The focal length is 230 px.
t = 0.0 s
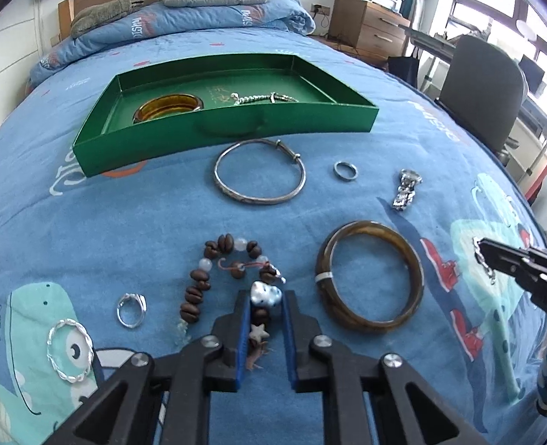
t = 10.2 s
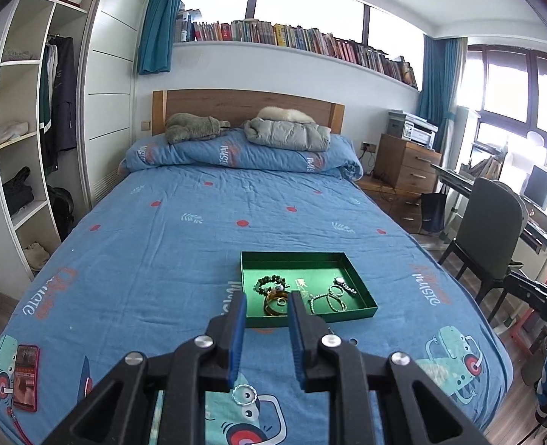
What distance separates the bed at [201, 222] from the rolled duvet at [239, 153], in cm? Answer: 72.8 centimetres
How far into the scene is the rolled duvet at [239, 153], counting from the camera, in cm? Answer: 136.3 centimetres
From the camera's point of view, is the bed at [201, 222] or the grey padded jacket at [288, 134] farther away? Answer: The grey padded jacket
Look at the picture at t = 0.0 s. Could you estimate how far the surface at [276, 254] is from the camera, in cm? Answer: 13.8 centimetres
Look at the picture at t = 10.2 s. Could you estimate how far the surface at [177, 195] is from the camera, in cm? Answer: 95.5 centimetres
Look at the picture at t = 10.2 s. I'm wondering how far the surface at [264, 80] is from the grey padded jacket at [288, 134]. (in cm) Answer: 66.0 centimetres
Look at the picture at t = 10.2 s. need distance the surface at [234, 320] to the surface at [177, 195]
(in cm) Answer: 96.9 centimetres
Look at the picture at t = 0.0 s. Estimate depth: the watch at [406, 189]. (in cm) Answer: 18.7 centimetres
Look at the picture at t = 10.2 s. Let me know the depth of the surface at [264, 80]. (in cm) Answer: 162.0 centimetres
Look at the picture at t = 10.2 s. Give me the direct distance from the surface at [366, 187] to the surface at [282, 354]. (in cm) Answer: 163.4 centimetres
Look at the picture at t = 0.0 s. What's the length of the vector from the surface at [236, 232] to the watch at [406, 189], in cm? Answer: 15.6 centimetres
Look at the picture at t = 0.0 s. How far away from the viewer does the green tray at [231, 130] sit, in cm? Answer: 18.4 centimetres
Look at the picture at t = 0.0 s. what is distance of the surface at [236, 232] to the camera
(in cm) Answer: 14.3 centimetres
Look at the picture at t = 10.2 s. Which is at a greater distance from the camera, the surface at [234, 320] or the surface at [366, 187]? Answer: The surface at [366, 187]
